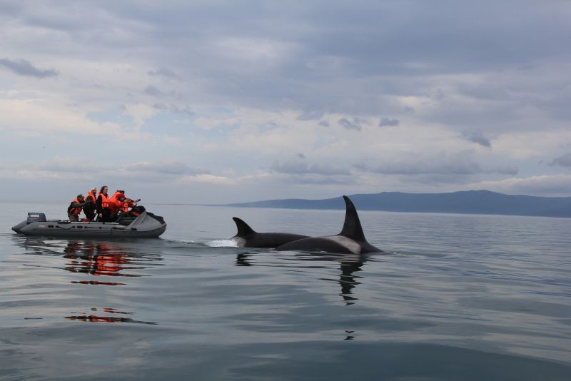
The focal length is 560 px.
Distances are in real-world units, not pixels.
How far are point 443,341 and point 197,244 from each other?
17488 mm

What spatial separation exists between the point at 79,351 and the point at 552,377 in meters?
4.64

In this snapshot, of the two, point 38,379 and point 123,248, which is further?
point 123,248

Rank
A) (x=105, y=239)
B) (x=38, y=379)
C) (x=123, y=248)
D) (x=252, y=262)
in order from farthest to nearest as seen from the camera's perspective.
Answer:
(x=105, y=239) > (x=123, y=248) > (x=252, y=262) > (x=38, y=379)

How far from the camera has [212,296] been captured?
32.0 feet

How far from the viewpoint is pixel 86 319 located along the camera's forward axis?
7.28 meters

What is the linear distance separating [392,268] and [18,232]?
19372 millimetres

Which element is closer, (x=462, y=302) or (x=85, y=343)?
(x=85, y=343)

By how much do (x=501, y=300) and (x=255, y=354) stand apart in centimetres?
622

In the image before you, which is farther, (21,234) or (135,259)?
(21,234)

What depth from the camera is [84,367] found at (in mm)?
5137

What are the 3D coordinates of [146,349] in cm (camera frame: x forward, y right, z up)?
(585, -145, -166)

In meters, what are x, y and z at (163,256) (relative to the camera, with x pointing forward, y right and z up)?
(17.84, -3.91, -2.11)

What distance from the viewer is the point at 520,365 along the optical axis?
5707mm

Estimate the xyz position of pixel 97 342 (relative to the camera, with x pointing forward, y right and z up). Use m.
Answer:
(6.04, -2.03, -1.65)

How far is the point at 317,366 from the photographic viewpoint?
543 cm

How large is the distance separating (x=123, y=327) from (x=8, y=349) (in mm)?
1448

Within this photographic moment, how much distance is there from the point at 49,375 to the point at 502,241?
1426 inches

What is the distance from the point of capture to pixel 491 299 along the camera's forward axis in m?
10.4

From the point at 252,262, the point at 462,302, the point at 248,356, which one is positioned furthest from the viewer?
the point at 252,262

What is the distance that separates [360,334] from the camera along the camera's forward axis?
684cm

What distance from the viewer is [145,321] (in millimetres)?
7297

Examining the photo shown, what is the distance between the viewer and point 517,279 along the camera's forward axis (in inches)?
571
